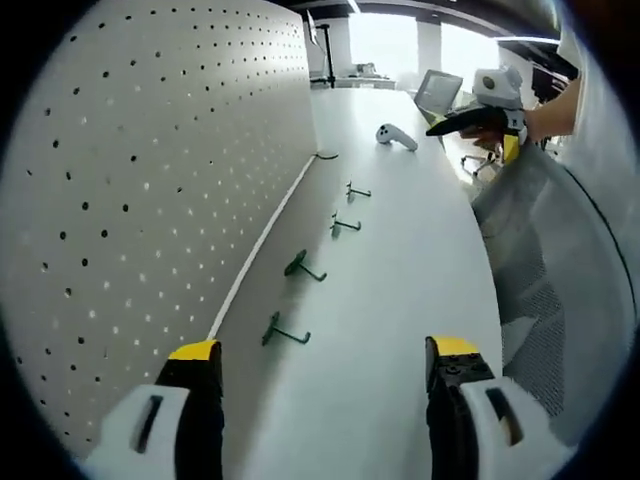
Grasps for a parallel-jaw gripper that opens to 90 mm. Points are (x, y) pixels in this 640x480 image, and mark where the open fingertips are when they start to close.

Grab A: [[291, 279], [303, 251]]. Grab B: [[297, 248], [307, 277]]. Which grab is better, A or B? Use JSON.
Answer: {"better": "B", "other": "slips"}

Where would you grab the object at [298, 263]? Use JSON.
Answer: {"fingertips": [[290, 257], [300, 277]]}

